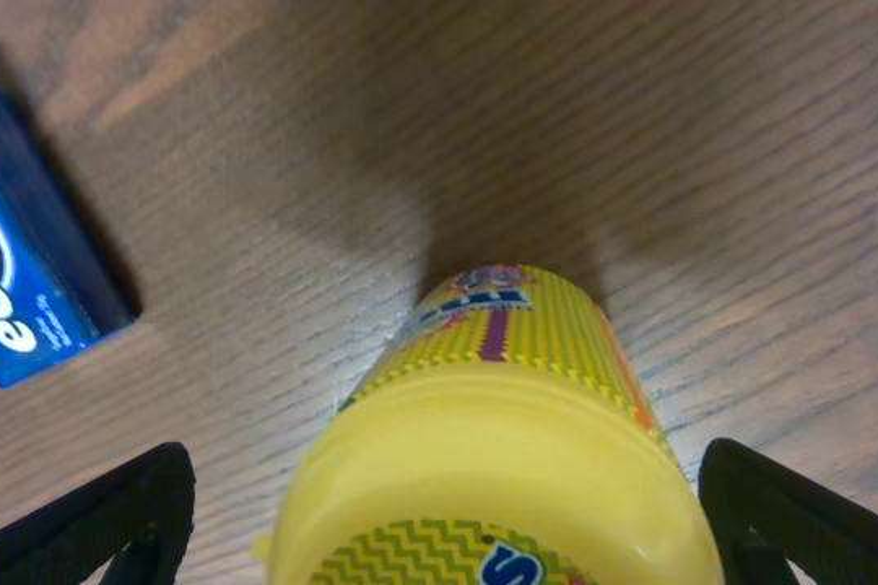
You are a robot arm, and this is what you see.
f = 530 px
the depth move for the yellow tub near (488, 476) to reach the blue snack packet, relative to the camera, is farther
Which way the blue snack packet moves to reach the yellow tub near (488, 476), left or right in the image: right.
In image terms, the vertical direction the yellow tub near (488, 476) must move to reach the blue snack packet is up.
